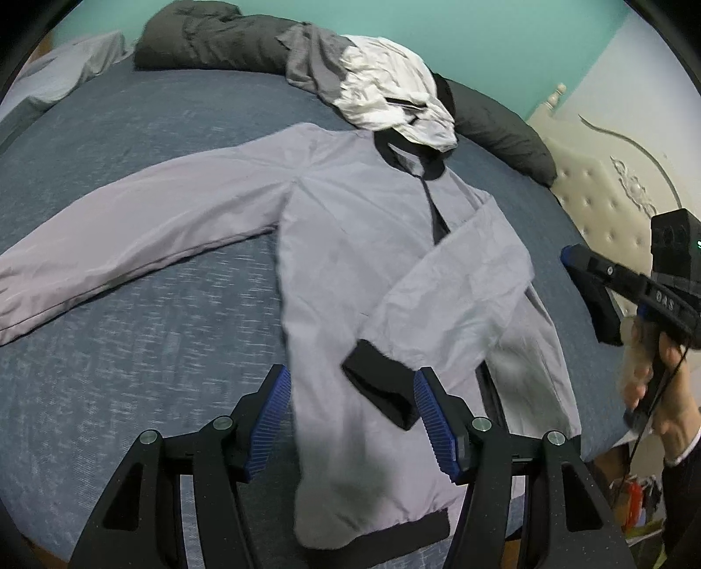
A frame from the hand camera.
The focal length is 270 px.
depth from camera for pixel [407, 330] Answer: 11.0 inches
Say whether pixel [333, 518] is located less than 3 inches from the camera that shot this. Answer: No
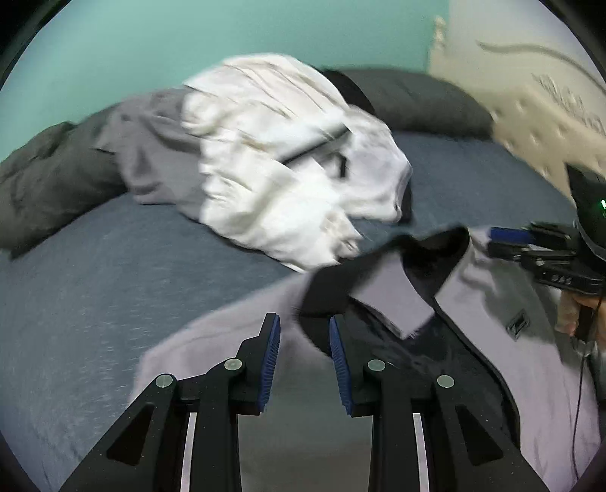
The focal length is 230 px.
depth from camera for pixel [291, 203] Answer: 10.0 inches
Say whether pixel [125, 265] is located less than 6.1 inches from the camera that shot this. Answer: No
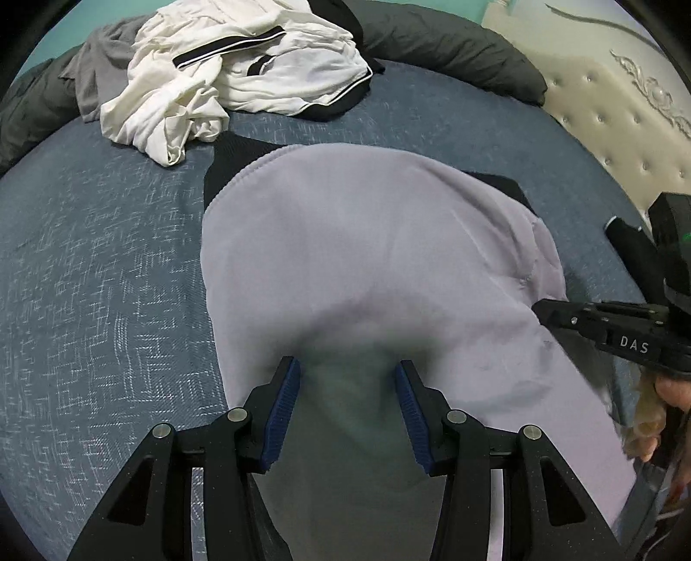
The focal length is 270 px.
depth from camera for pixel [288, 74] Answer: 9.6 inches
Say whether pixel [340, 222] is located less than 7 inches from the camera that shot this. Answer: Yes
